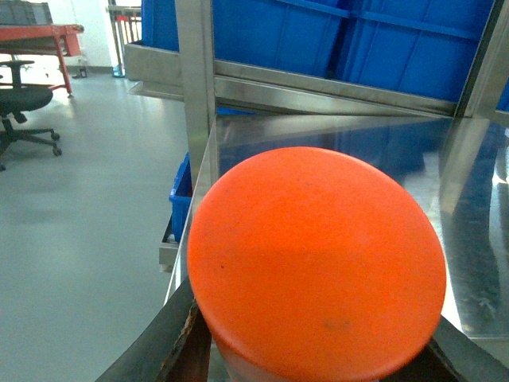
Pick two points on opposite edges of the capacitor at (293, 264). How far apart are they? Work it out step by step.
Actual size ≈ 5.0 cm
Opposite edges: (188, 264), (444, 264)
Size in the image = 444 − 188 = 256 px
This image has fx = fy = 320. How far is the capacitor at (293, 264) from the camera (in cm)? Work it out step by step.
Depth = focal length × actual size / size in the image = 320 × 5.0 / 256 = 6.2 cm
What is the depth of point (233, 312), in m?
0.060
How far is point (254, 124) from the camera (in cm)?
64.7
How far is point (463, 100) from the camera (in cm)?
73.3
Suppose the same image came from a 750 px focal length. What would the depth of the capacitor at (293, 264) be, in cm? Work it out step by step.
Depth = focal length × actual size / size in the image = 750 × 5.0 / 256 = 14.6 cm
